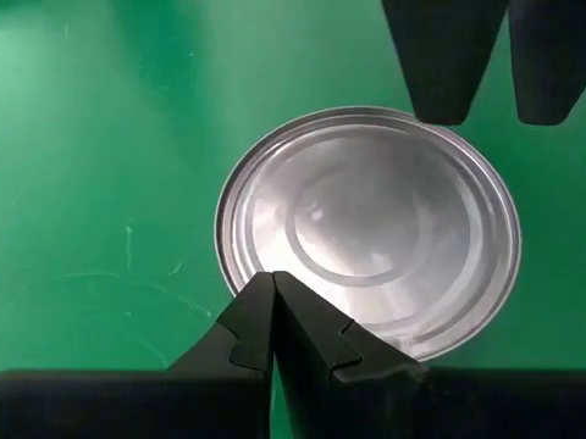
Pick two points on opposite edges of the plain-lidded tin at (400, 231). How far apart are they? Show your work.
Real size ≈ 9.2 cm
Edges: (233, 172), (516, 273)
Size in pixels = √((516 − 233)² + (273 − 172)²) = 300 px
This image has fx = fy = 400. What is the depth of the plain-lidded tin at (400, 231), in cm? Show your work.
Distance from the camera = focal length × real size / size in pixels = 400 × 9.2 / 300 = 12.3 cm
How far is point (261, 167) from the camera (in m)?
0.140
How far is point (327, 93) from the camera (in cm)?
16.9
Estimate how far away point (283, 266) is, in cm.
12.3
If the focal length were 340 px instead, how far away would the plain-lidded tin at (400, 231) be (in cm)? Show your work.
Distance from the camera = focal length × real size / size in pixels = 340 × 9.2 / 300 = 10.4 cm
